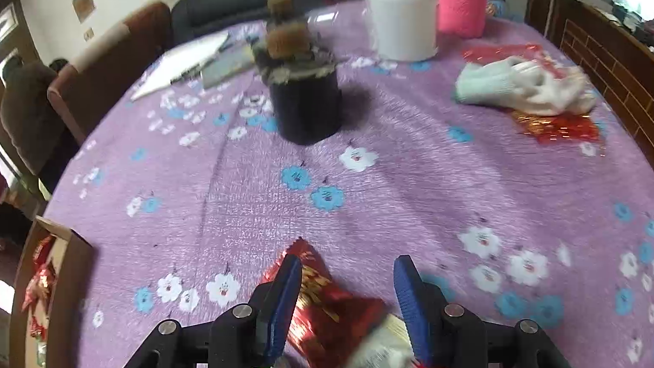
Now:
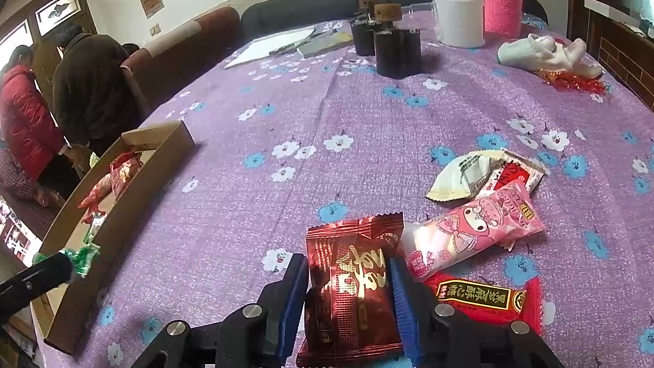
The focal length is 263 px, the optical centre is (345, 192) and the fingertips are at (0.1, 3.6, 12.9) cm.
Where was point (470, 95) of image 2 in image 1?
[410, 181]
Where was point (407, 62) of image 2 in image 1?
[316, 119]
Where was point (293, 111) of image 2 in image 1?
[175, 212]
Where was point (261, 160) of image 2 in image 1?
[149, 301]
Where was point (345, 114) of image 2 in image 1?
[230, 228]
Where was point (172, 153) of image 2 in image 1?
[72, 273]
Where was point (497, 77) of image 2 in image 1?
[456, 143]
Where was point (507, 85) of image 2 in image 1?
[470, 161]
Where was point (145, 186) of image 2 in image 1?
[61, 318]
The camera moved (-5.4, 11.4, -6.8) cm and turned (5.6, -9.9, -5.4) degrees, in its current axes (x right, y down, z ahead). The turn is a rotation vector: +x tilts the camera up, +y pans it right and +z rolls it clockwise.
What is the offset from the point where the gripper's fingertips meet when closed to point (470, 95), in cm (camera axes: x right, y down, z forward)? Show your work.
In image 1: (410, 181)
Lens distortion: too large to triangulate
Depth ≈ 23.3 cm
Right of the camera ≈ 12.7 cm
Down from the camera ≈ -9.9 cm
From the fingertips = (right, down, depth) − fingertips = (12.7, -9.9, 23.3) − (0.1, 3.6, 12.9) = (12.6, -13.5, 10.4) cm
Would closing now pinch that exact spot? no
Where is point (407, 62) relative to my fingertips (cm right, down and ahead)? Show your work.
In image 1: (316, 119)
Lens distortion: too large to triangulate
Depth ≈ 27.2 cm
Right of the camera ≈ 7.1 cm
Down from the camera ≈ -15.1 cm
From the fingertips = (right, down, depth) − fingertips = (7.1, -15.1, 27.2) − (0.1, 3.6, 12.9) = (7.0, -18.7, 14.3) cm
Would closing now pinch that exact spot? no
